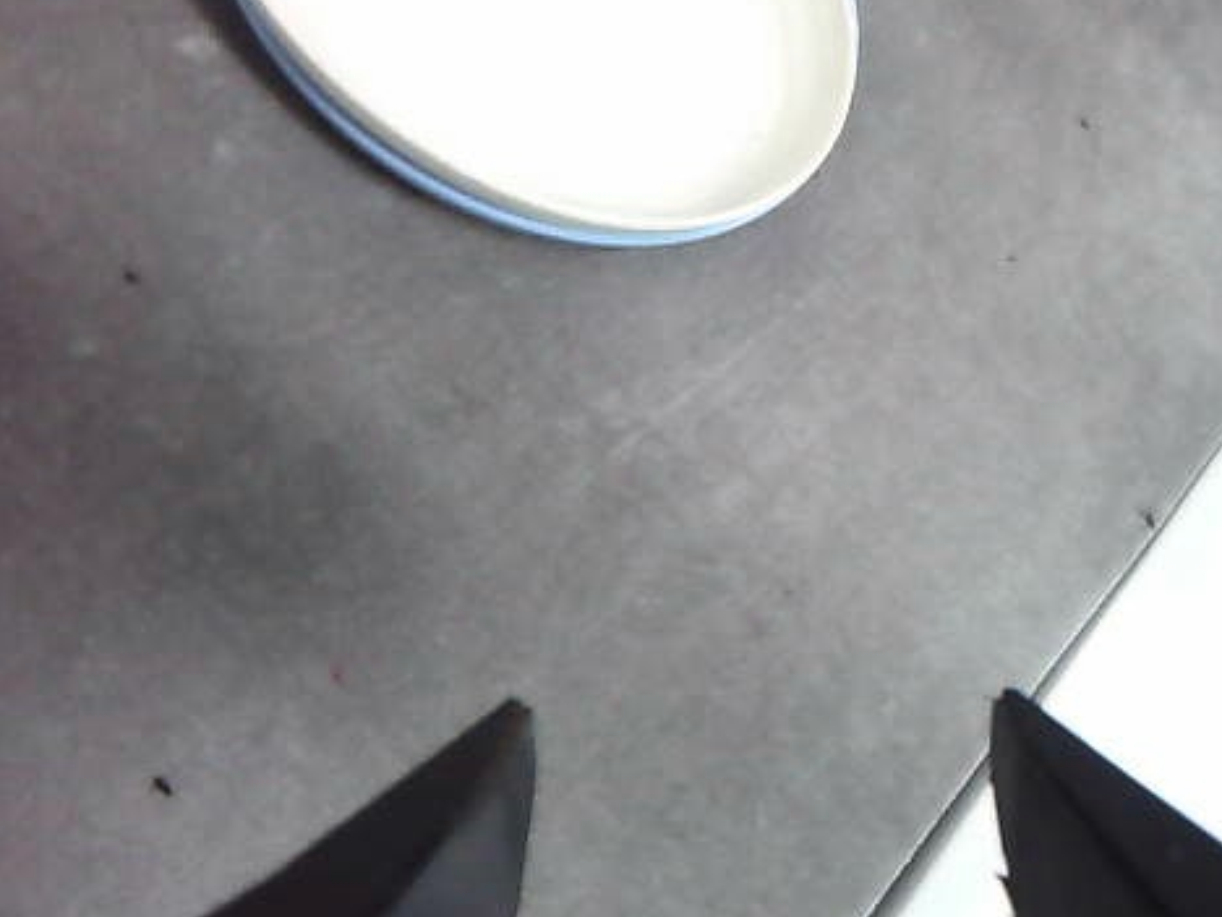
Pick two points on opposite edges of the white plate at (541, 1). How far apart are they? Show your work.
Physical span ≈ 18.8 cm
Edge pixels: (254, 32), (857, 32)
Apparent span = 857 - 254 = 603 px
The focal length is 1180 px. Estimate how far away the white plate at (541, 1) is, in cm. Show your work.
Distance = focal length × physical span / apparent span = 1180 × 18.8 / 603 = 36.8 cm
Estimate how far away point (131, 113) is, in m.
0.305
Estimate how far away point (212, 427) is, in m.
0.292
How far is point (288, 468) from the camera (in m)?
0.297
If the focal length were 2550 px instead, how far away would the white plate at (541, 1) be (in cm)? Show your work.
Distance = focal length × physical span / apparent span = 2550 × 18.8 / 603 = 79.5 cm
